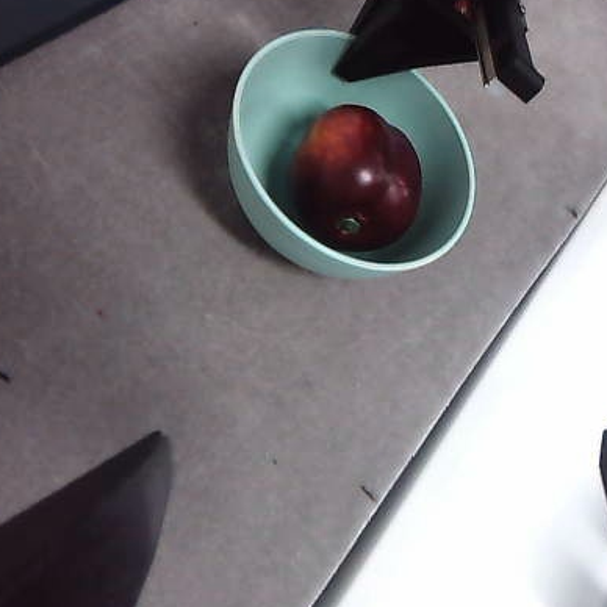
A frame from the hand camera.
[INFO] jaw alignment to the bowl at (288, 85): 2 in left, 2 in up
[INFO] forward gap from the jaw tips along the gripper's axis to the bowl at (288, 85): 10 in
